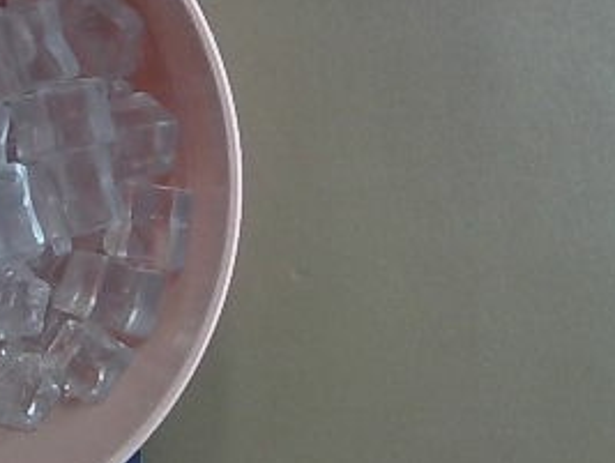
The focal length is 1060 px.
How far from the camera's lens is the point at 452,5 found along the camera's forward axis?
37.8 centimetres

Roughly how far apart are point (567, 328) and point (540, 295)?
0.015 m

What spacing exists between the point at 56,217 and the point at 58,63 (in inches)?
1.79

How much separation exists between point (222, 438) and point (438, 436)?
76mm

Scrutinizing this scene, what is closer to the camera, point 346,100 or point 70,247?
point 70,247

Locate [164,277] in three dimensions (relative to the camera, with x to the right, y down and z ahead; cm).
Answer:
(-4.3, 1.4, 31.8)

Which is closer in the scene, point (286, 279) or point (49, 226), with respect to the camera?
point (49, 226)

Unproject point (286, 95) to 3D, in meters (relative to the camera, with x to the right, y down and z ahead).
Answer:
(-0.007, -0.048, 0.373)

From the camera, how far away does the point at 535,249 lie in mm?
387

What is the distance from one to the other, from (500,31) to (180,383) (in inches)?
7.14

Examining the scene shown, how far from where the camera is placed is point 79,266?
314mm

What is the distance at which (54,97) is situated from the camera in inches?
11.94

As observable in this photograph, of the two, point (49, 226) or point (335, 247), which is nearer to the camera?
point (49, 226)

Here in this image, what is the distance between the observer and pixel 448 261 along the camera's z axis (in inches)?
15.09

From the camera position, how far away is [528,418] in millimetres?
390

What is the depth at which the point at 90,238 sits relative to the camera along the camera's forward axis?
312 mm

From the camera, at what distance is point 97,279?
12.41 inches

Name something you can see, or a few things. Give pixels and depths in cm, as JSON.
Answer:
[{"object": "pink bowl", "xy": [206, 90], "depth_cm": 28.2}]
